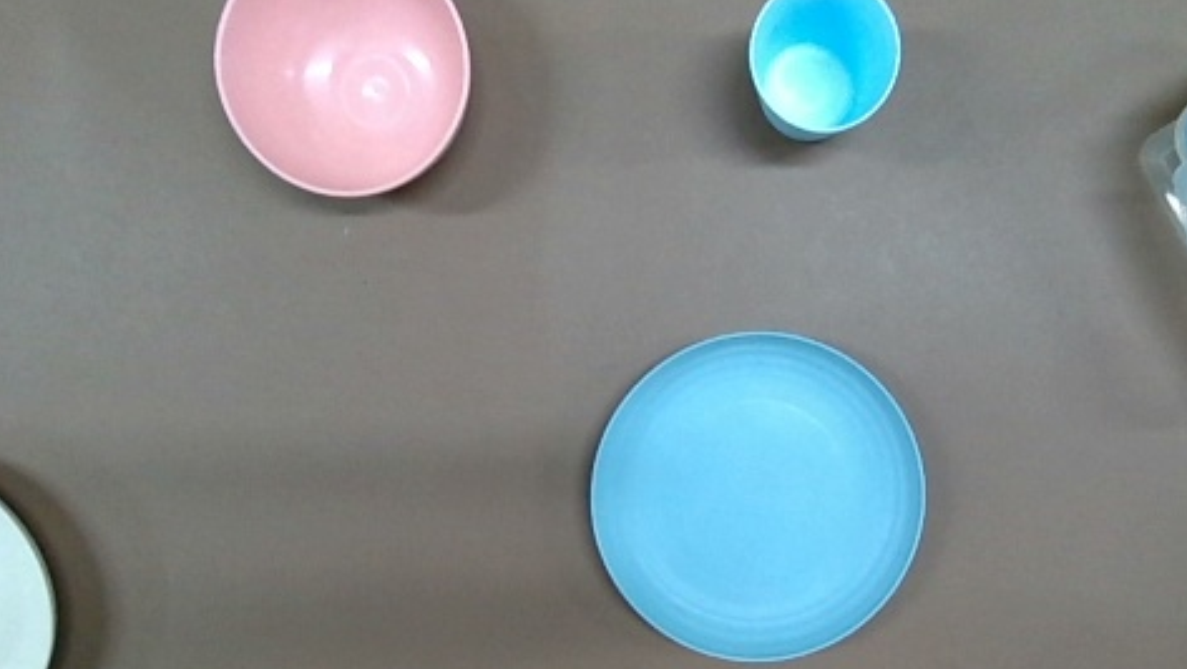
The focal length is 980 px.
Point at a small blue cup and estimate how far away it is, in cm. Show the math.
Location: (823, 41)
Edge pixels: (750, 56), (899, 56)
Span in pixels = 899 − 750 = 149 px
True span ≈ 8.0 cm
Distance = focal length × true span / span in pixels = 980 × 8.0 / 149 = 52.6 cm
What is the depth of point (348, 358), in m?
0.588
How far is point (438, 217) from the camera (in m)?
0.576
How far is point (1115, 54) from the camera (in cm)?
56.2
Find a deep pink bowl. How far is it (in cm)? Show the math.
Location: (343, 49)
Edge pixels: (215, 62), (469, 62)
Span in pixels = 469 − 215 = 254 px
True span ≈ 13.3 cm
Distance = focal length × true span / span in pixels = 980 × 13.3 / 254 = 51.3 cm
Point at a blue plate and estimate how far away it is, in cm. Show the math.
Location: (758, 474)
Edge pixels: (592, 496), (924, 496)
Span in pixels = 924 − 592 = 332 px
True span ≈ 20.1 cm
Distance = focal length × true span / span in pixels = 980 × 20.1 / 332 = 59.3 cm
